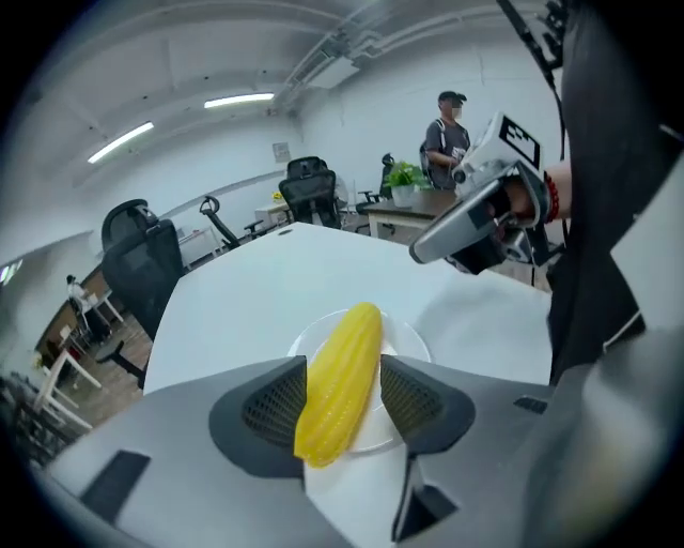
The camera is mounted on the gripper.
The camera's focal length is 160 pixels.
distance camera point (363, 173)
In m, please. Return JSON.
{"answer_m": 2.87}
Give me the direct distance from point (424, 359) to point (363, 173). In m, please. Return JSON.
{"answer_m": 3.46}
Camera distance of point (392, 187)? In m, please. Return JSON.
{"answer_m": 0.67}
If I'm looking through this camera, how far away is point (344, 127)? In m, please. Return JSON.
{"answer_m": 2.57}
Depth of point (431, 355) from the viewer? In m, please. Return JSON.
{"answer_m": 0.15}
